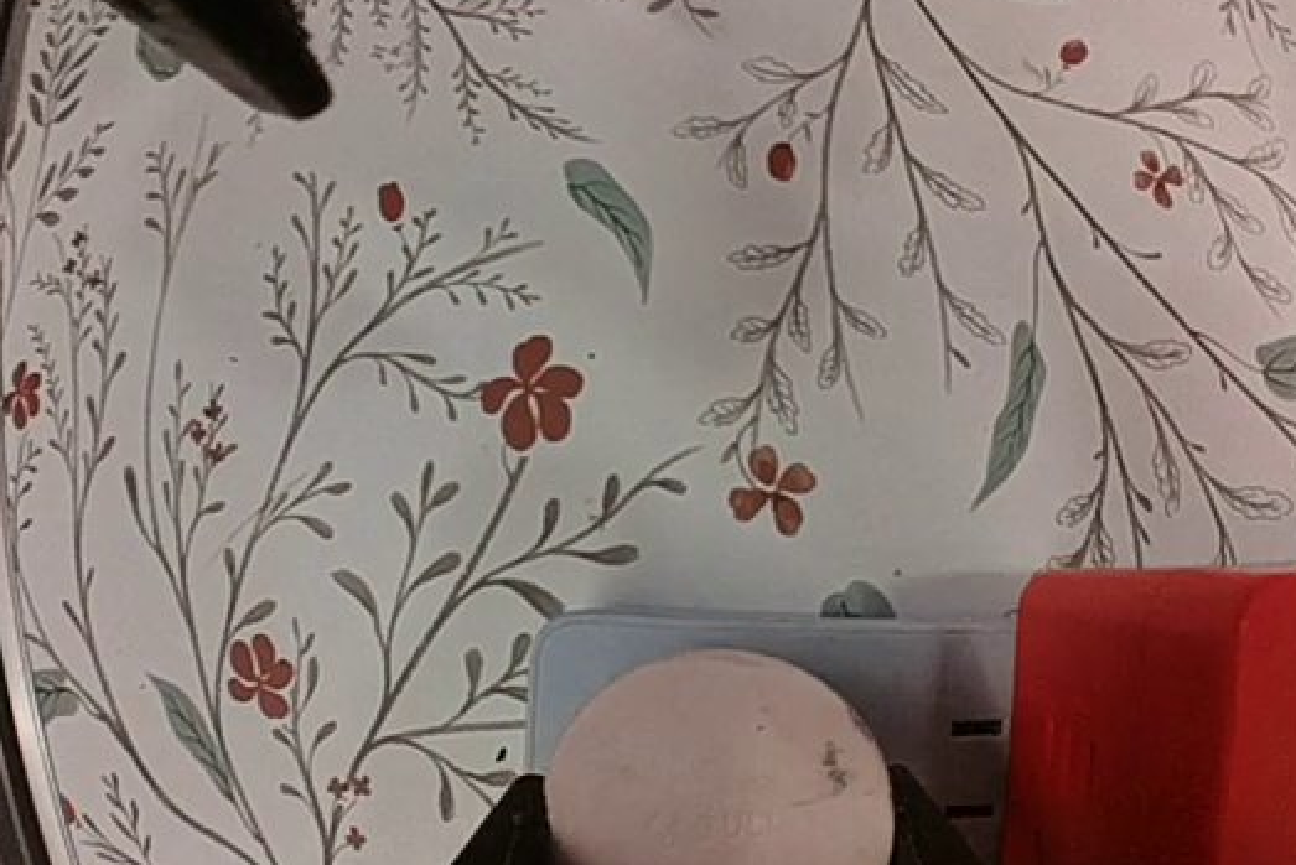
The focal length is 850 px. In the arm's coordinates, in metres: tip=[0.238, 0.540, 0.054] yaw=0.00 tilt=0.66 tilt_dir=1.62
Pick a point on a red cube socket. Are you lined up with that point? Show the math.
Red cube socket: pixel (1247, 769)
Where the gripper would land if lowered straight down: (707, 809)
Error right in the picture ≈ 0.045 m
Error up in the picture ≈ 0.010 m
Picture right, in the arm's axes = (cos(yaw), sin(yaw)) = (cos(0.00), sin(0.00)) = (1.000, 0.000)
Picture up, in the arm's axes = (-sin(yaw), cos(yaw)) = (0.000, 1.000)
Move = error right * picture right + error up * picture up = 0.045 * (1.000, 0.000) + 0.010 * (0.000, 1.000) = (0.045, 0.010) m
Goal = tip + move = (0.238, 0.540) + (0.045, 0.010) = (0.283, 0.550) m
Distance to move = sqrt(0.045^2 + 0.010^2) = 0.046 m
Lined up (within 0.02 m)? 0.046 >= 0.02, so no
